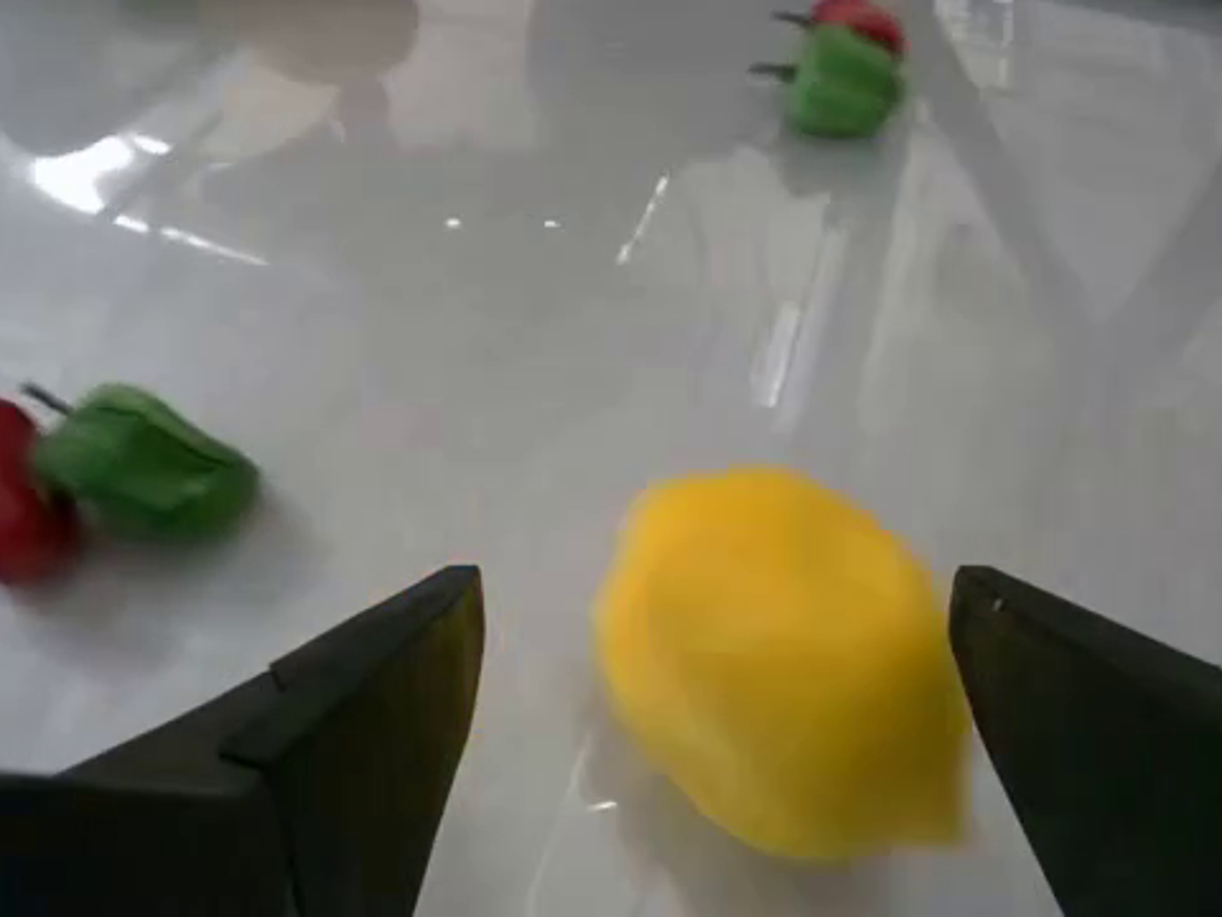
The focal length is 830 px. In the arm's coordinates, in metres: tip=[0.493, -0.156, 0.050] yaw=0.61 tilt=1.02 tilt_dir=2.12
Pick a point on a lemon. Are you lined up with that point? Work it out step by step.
Lemon: pixel (780, 655)
Going straight down, the gripper lands at: (716, 647)
Offset right in the picture ~ 0.008 m
Offset up in the picture ~ -0.003 m
Picture right, in the arm's axes = (cos(yaw), sin(yaw)) = (cos(0.61), sin(0.61)) = (0.820, 0.573)
Picture up, in the arm's axes = (-sin(yaw), cos(yaw)) = (-0.573, 0.820)
Move = offset right * picture right + offset up * picture up = 0.008 * (0.820, 0.573) + (-0.003) * (-0.573, 0.820) = (0.008, 0.002) m
Goal = tip + move = (0.493, -0.156) + (0.008, 0.002) = (0.501, -0.154) m
Length of the move = sqrt(0.008**2 + 0.002**2) = 0.008 m
Lined up (within 0.02 m)? 0.008 < 0.02, so yes
